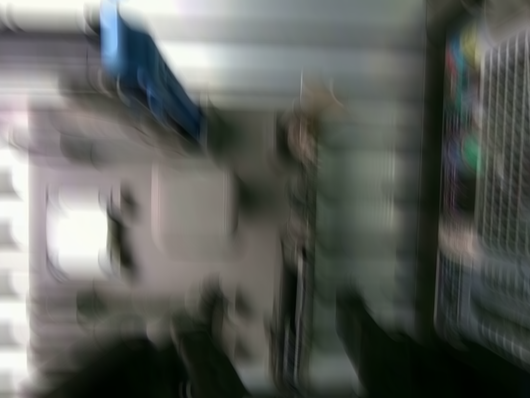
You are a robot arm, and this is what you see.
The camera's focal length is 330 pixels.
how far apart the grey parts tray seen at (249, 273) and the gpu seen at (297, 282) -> The distance is about 8.2 cm.
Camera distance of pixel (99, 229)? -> Roughly 23.1 cm from the viewpoint.
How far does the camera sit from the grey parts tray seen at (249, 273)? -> Around 25.0 cm.
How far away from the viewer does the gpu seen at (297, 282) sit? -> Roughly 17.4 cm from the viewpoint.
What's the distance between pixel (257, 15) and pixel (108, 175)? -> Best guess: 16.7 cm.
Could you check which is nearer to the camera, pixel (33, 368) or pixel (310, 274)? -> Closer: pixel (310, 274)
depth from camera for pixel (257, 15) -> Approximately 24.9 cm.
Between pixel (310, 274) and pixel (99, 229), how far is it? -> Approximately 15.4 cm.
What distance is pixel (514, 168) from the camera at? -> Estimated at 17.5 cm.
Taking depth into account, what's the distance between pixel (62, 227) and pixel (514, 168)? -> roughly 28.7 cm
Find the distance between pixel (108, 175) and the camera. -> Pixel (108, 175) sits about 24.4 cm away.
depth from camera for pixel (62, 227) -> 23.0 cm.
